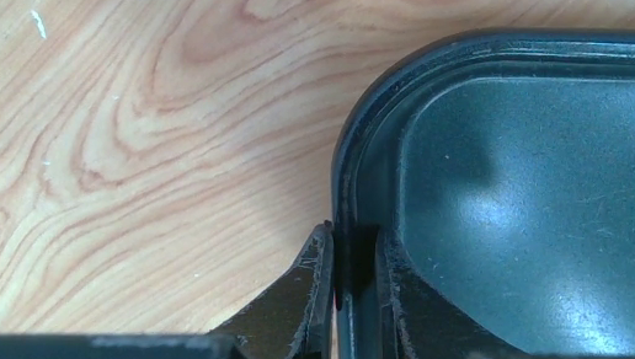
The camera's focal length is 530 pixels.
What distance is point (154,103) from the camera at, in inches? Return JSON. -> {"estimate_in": 6.0}
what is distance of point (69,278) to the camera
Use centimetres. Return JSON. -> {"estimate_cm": 18.9}
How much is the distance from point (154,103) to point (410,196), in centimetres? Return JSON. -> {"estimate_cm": 7.7}
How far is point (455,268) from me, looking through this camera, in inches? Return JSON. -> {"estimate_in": 6.3}
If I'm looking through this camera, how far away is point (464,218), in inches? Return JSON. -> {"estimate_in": 6.0}
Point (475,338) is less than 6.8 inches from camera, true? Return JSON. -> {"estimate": true}
